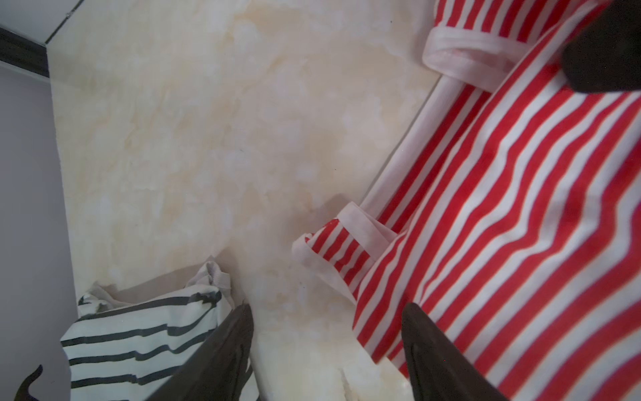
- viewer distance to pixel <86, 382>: 19.1 centimetres
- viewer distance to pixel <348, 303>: 14.2 centimetres
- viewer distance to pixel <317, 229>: 15.2 centimetres
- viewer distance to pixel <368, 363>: 13.6 centimetres
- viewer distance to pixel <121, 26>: 24.9 centimetres
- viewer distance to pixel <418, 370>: 8.1 centimetres
